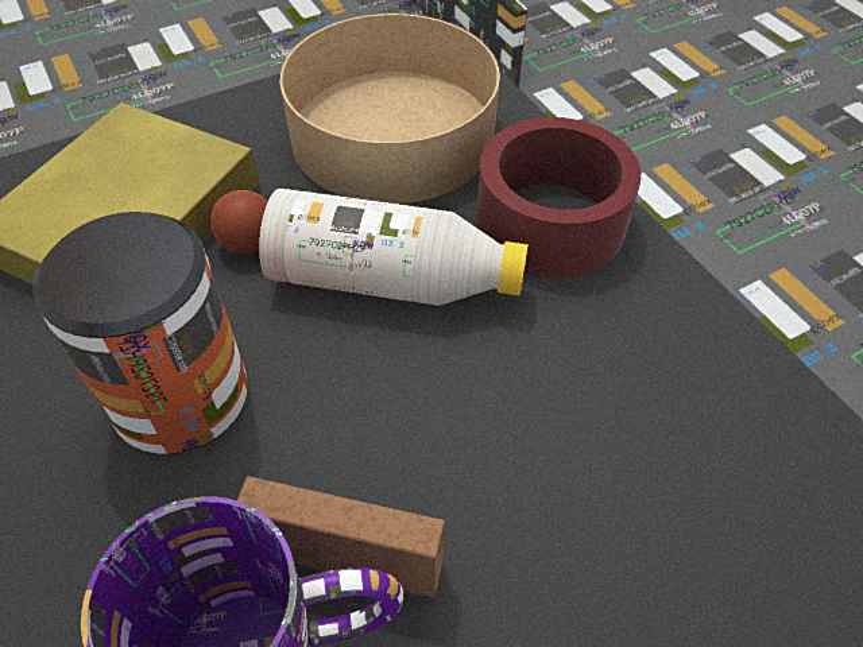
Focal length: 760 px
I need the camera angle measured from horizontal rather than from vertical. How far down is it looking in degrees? Approx. 52°
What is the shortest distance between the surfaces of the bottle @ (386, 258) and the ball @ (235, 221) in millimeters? Approx. 7 millimeters
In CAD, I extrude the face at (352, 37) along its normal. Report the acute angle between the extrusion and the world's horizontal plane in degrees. Approx. 0°
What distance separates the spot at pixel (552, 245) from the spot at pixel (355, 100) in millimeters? Approx. 220 millimeters
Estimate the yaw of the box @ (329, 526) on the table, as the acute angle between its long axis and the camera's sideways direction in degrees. Approx. 13°
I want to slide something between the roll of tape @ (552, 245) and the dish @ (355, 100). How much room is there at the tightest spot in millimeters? Approx. 17 millimeters
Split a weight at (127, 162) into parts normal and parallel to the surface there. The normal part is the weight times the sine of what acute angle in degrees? Approx. 90°
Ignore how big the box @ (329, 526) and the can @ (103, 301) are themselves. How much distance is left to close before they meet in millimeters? Approx. 55 millimeters
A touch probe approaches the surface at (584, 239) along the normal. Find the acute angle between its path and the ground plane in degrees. Approx. 0°
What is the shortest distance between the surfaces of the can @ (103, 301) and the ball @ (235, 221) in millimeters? Approx. 62 millimeters
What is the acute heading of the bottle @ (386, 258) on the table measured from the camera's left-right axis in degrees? Approx. 11°
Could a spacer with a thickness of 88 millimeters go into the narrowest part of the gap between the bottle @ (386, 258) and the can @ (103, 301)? No
